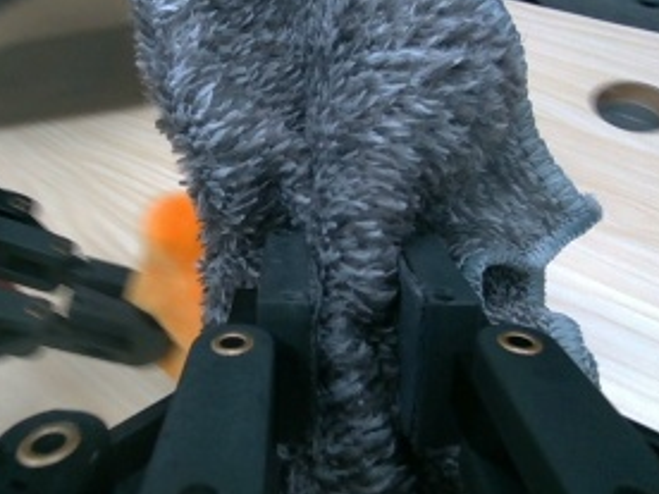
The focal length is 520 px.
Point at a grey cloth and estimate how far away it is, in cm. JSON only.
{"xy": [333, 94], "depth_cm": 9.0}
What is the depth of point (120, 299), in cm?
18.1
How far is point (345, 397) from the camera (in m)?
0.084
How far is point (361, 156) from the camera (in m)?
0.088
